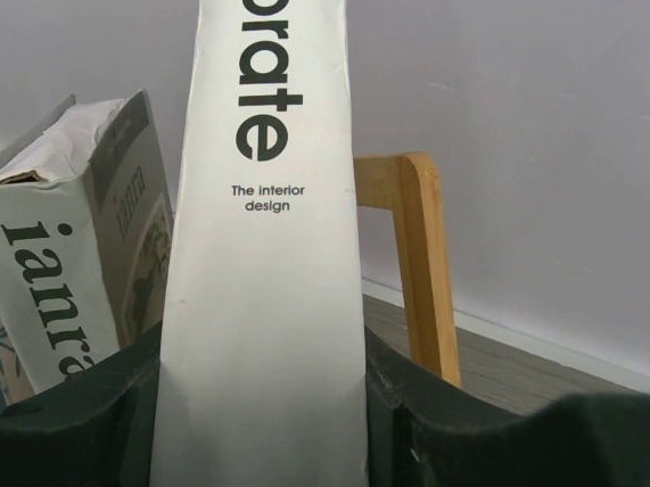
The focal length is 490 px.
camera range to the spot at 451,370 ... 27.4 centimeters.
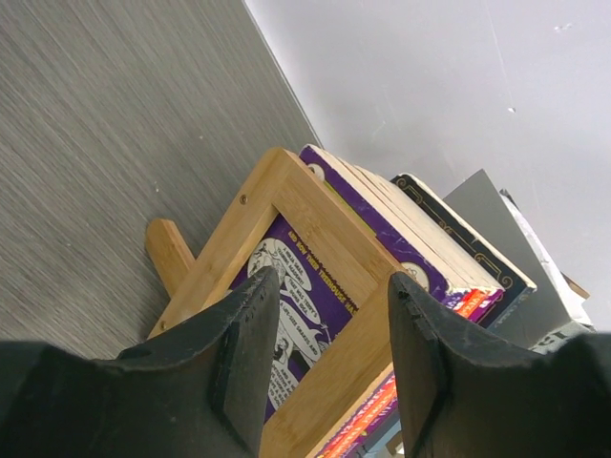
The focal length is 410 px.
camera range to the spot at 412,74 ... 45.6 centimeters.
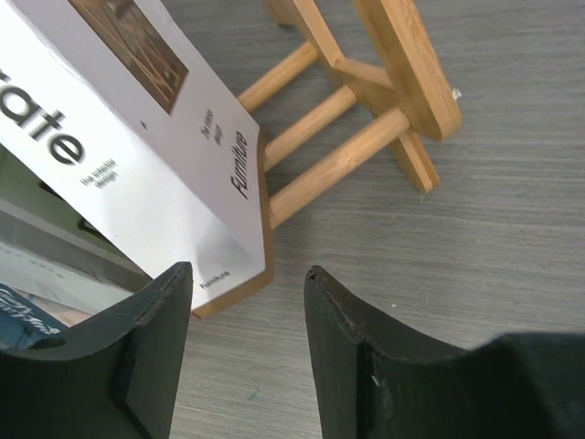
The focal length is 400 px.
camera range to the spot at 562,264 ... 27.8 centimeters.
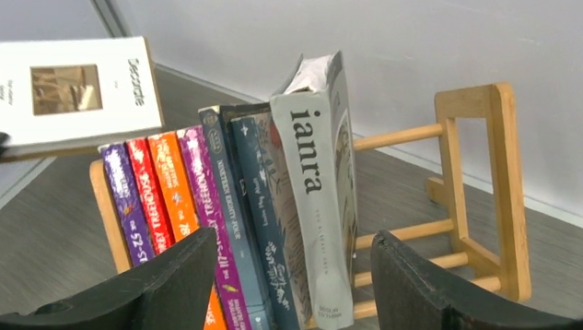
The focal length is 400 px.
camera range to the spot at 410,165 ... 58.8 centimeters.
